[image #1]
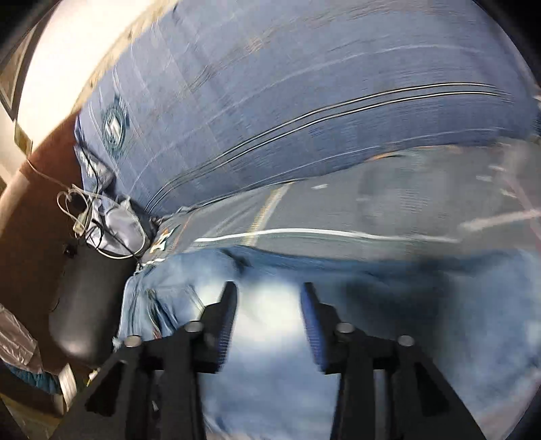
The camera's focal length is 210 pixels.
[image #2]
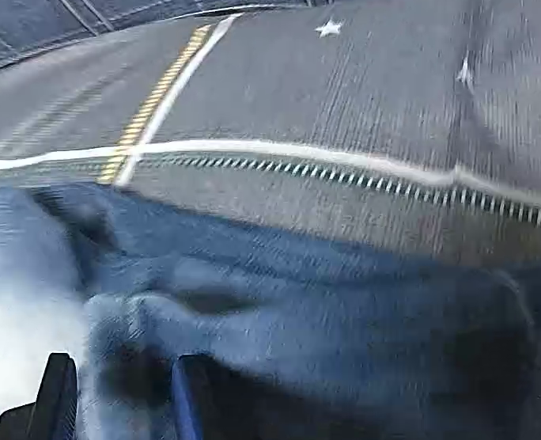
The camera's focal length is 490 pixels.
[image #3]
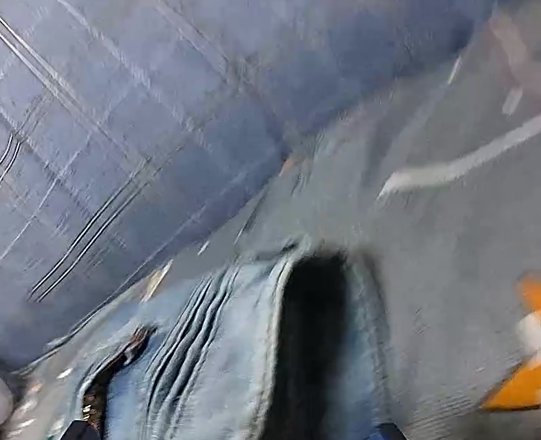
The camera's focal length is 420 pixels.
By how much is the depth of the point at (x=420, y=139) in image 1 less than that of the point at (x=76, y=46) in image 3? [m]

0.104 m

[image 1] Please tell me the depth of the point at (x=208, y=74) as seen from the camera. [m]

~0.234 m

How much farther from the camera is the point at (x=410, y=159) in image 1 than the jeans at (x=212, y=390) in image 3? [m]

0.071 m

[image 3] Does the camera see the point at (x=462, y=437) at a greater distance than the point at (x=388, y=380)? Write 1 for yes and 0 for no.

0

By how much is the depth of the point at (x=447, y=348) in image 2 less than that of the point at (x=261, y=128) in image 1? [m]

0.171 m

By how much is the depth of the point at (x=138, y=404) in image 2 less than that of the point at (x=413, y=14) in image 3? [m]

0.209 m

